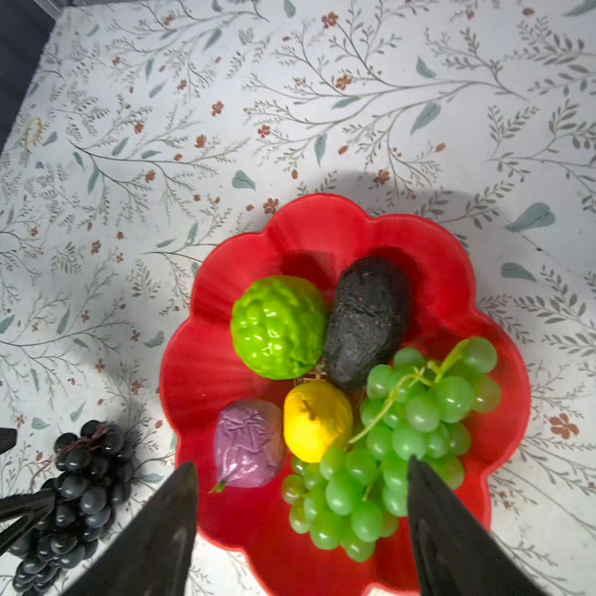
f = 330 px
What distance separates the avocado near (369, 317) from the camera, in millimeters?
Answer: 215 millimeters
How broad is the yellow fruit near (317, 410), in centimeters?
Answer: 5 centimeters
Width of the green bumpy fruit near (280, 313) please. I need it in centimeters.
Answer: 7 centimeters
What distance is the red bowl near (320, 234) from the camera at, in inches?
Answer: 10 inches
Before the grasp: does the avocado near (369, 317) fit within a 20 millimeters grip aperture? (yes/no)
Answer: no
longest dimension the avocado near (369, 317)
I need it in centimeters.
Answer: 8 centimeters
